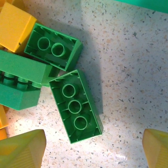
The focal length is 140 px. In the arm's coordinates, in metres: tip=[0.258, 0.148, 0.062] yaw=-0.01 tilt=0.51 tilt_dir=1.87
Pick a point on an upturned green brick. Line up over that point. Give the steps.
Upturned green brick: at (75, 106)
Spot straight below the gripper: (99, 123)
Offset right in the image ≈ -0.023 m
Offset up in the image ≈ 0.015 m
Image right, in the arm's axes = (cos(yaw), sin(yaw)) = (cos(-0.01), sin(-0.01)) = (1.000, -0.010)
Image up, in the arm's axes = (-sin(yaw), cos(yaw)) = (0.010, 1.000)
Move = offset right · image right + offset up · image up = -0.023 · (1.000, -0.010) + 0.015 · (0.010, 1.000) = (-0.023, 0.015) m
Target = tip + move = (0.258, 0.148) + (-0.023, 0.015) = (0.235, 0.163) m
Distance to move = √((-0.023)² + 0.015²) = 0.027 m
Lined up already (within 0.02 m)? 0.027 ≥ 0.02, so no
